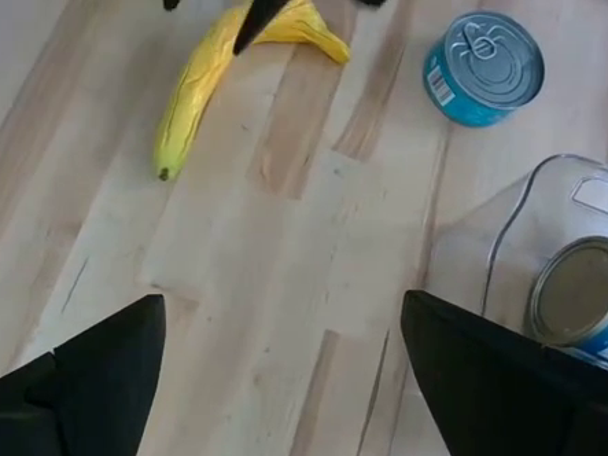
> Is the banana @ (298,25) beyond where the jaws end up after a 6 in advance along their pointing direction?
Yes.
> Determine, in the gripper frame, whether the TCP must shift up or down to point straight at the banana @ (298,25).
It's up in the gripper's frame.
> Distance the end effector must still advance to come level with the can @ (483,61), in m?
The can @ (483,61) is 0.275 m ahead.
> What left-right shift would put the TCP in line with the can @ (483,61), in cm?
Close to 16.9 cm to the right.
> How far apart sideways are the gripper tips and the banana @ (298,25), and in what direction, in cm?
About 2.4 cm to the right, I think.
